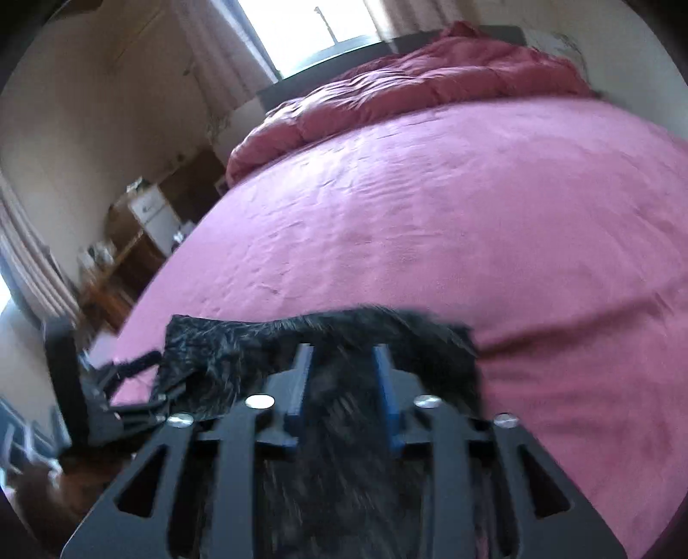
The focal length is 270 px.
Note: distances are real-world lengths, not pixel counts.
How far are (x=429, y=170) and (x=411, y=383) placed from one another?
0.359 metres

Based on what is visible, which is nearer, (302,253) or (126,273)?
(302,253)

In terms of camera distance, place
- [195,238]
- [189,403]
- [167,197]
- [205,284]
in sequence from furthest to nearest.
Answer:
[167,197] > [195,238] > [205,284] > [189,403]

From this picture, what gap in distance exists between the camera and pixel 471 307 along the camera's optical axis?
17.5cm

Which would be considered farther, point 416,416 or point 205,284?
point 205,284

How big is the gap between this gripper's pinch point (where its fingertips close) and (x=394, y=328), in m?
0.045

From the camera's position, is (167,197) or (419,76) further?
(167,197)

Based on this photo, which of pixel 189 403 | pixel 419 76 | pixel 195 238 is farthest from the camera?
pixel 419 76

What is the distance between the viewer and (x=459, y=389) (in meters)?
0.127

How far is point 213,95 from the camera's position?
1423 mm

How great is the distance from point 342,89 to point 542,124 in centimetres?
86.0

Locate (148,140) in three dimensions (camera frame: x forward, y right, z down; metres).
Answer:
(1.540, -1.682, -1.261)

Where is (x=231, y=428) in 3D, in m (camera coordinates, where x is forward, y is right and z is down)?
(0.063, -0.032, 0.040)

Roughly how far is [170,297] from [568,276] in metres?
0.568

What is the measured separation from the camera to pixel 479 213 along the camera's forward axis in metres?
0.245

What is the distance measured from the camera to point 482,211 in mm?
244

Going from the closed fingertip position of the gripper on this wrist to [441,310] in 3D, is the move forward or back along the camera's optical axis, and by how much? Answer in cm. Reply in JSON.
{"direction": "forward", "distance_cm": 5.5}

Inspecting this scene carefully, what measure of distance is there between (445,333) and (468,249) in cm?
10.3

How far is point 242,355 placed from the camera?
18.0 cm

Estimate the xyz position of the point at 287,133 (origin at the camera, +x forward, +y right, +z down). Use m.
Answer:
(0.900, -0.223, -0.604)

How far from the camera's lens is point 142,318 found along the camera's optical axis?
434 mm

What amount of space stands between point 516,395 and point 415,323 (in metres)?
0.079

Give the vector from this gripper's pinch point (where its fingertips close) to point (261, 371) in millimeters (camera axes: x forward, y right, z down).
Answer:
(33, -55, 18)

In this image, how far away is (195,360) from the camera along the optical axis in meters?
0.203

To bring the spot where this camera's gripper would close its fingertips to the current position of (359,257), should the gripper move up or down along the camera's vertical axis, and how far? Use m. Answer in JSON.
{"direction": "up", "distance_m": 0.067}

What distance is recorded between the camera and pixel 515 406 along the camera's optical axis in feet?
0.386
